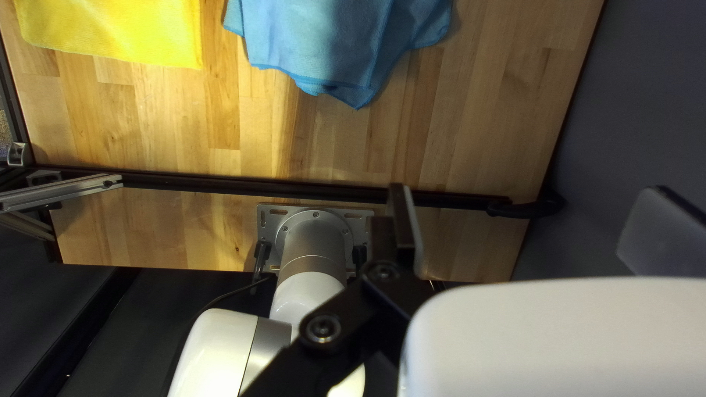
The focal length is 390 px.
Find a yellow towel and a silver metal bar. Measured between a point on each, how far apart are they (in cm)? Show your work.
Yellow towel: pixel (136, 31), depth ≈ 48.9 cm
Silver metal bar: pixel (20, 199), depth ≈ 47.3 cm
Offset across the image ≈ 24.9 cm
Depth offset = 48.9 - 47.3 = 1.6 cm
Distance = √(offset across the image² + depth offset²) = √(24.9² + 1.6²) = 25.0 cm
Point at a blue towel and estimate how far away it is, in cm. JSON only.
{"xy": [337, 50], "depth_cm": 49.7}
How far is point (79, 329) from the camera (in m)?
0.82
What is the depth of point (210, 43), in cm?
50.6
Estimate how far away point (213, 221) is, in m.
0.61
